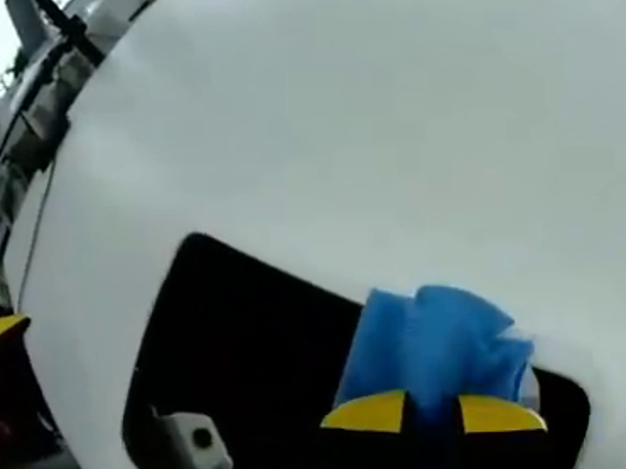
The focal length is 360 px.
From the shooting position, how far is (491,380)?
3.83 inches

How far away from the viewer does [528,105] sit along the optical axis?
15.3 cm

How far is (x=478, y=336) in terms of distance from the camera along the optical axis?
10.2cm

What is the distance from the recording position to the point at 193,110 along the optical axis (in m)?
0.282

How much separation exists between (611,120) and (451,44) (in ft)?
0.365

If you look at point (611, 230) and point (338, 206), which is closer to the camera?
point (611, 230)

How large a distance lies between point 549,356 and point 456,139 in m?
0.114

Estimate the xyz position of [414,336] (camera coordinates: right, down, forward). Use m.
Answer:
(0.031, 0.033, 0.107)

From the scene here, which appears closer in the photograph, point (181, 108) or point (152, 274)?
point (152, 274)

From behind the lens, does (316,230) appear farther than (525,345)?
Yes

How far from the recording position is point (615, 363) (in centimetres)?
9.6

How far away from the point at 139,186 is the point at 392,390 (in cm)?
26.1

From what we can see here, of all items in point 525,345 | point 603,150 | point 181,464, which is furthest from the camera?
point 181,464

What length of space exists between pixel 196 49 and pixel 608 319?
41.9 cm

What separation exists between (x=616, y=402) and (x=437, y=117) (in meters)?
0.165

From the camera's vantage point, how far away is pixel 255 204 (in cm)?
20.5

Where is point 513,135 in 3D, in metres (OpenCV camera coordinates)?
(0.097, -0.050, 0.151)

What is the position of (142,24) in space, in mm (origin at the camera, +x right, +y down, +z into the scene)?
(-355, -379, 535)

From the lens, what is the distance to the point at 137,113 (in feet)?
1.117

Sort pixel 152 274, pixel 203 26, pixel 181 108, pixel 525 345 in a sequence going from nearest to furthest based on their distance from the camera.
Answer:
pixel 525 345 < pixel 152 274 < pixel 181 108 < pixel 203 26

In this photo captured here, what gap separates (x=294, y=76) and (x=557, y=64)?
176 mm

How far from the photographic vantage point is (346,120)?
200 millimetres

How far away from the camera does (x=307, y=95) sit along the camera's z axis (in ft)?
0.733
